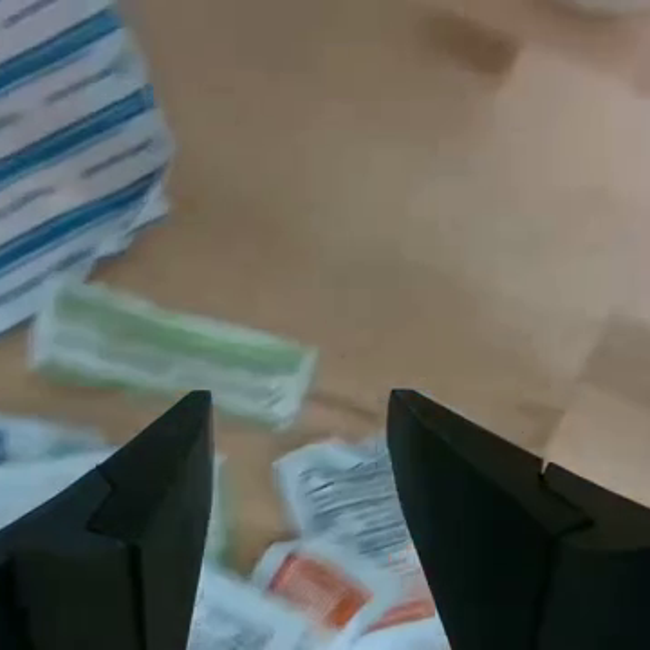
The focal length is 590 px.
Along the gripper's pointing direction, the blue-striped packet at pixel (2, 147) lies ahead of the fingertips by 3.3 cm.
The green strip lies to the gripper's left.
Measured at the fingertips, my distance to the red-printed packet at pixel (315, 578) is 5.5 cm.
The up/down offset of the blue-striped packet at pixel (2, 147) from the tool axis, in the end effector's frame, is 4.7 cm up.
The forward distance from the fingertips along the tool axis to the green strip is 2.8 cm.
